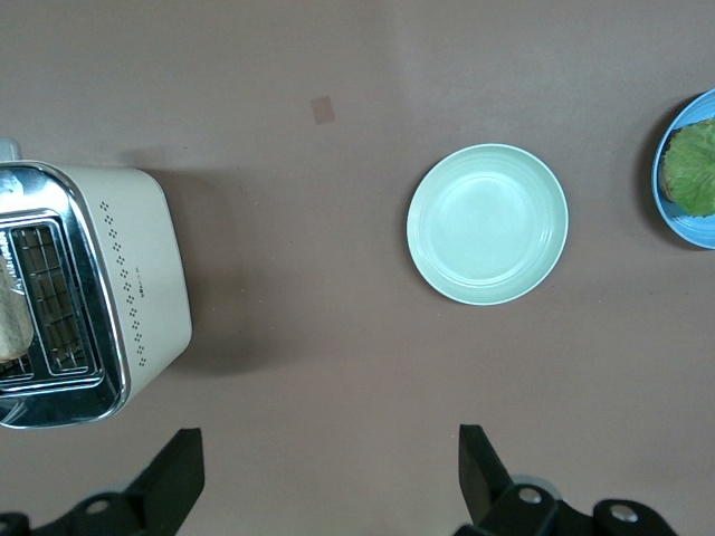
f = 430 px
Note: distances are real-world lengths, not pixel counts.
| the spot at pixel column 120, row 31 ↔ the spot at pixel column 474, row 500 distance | 61.0 centimeters |
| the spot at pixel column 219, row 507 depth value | 64.1 centimeters |
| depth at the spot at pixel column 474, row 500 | 12.8 centimeters |
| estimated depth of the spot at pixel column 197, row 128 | 53.1 centimeters |
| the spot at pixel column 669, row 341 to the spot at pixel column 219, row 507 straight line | 68.5 centimeters |
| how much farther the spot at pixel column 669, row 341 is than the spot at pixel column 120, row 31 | 7.7 centimeters |
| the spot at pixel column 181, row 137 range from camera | 53.3 centimeters |
